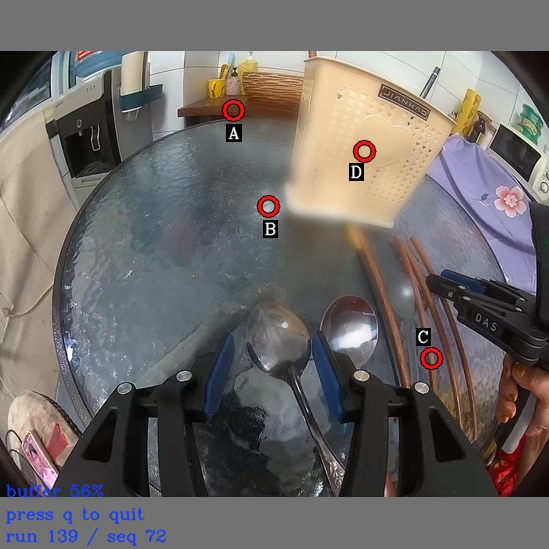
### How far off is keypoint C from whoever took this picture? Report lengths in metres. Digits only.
0.132

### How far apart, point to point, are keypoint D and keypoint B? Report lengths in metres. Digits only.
0.112

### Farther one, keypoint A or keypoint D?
keypoint A

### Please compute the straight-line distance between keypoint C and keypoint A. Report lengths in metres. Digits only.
0.841

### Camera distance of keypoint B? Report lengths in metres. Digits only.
0.210

